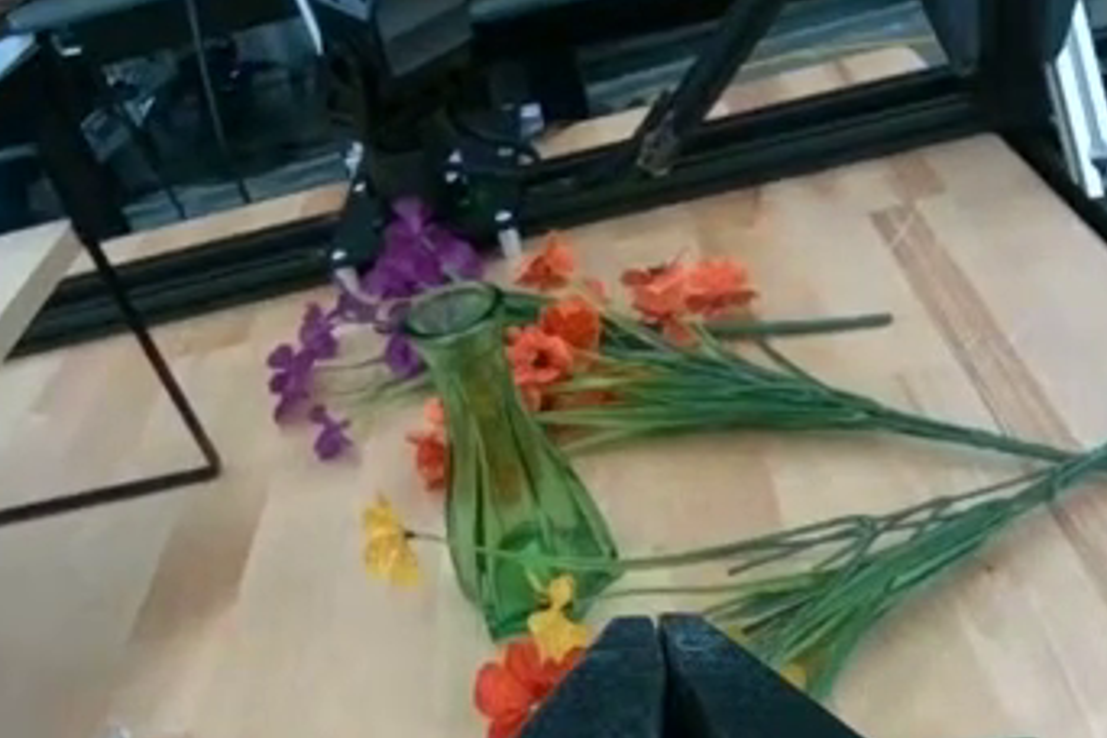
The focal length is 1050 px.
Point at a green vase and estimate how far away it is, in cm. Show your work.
Pixel: (525, 513)
Endpoints: (418, 302), (546, 582)
Apparent size = sqrt((546 - 418)^2 + (582 - 302)^2) = 308 px
Physical size ≈ 11.2 cm
Distance from the camera = focal length * physical size / apparent size = 1050 * 11.2 / 308 = 38.2 cm
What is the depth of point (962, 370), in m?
0.472
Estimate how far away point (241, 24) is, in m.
0.984
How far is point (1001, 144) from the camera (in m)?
0.638
